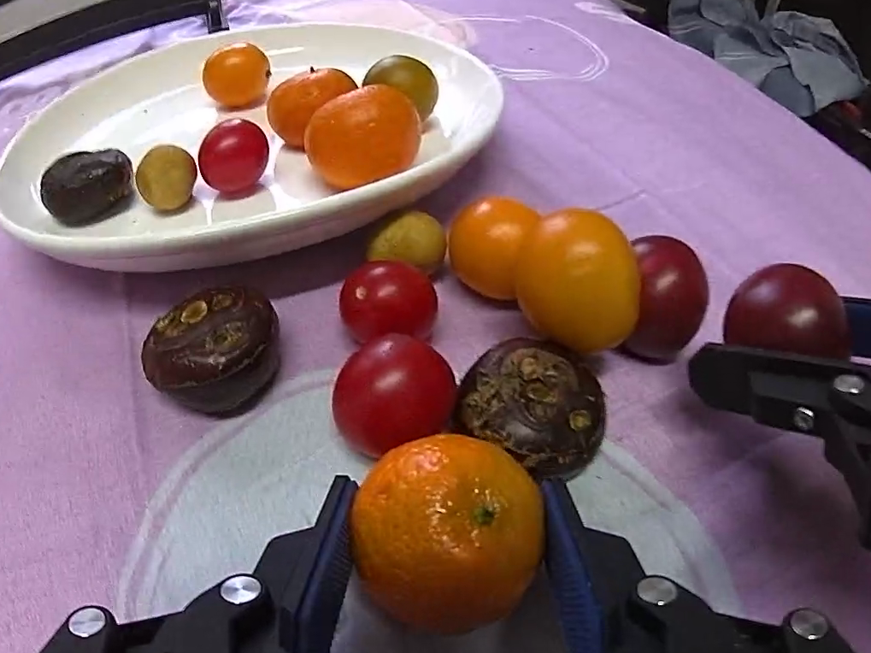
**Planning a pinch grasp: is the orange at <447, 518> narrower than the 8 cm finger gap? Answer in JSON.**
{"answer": true}

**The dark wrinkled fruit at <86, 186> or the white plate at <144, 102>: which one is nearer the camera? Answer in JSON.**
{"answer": "dark wrinkled fruit"}

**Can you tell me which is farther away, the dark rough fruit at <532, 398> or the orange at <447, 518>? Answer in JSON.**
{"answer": "dark rough fruit"}

